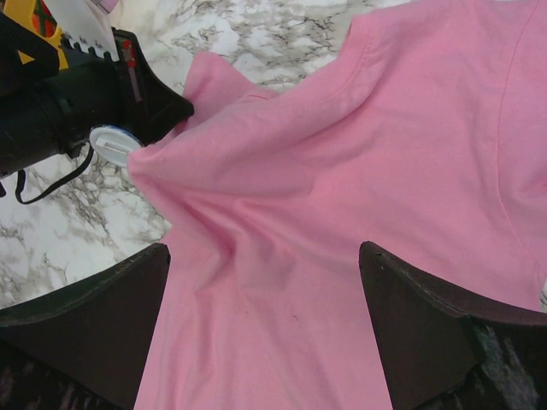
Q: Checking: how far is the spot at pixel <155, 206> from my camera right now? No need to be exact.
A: Approximately 0.26 m.
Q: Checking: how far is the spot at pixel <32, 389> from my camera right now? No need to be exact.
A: Approximately 0.07 m.
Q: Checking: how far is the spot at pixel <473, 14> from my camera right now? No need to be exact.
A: Approximately 0.27 m.
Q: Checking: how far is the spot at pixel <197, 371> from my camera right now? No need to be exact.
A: Approximately 0.35 m.
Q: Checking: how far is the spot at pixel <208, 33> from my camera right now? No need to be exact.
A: Approximately 0.39 m.
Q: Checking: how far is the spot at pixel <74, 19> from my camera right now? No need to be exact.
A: Approximately 0.25 m.
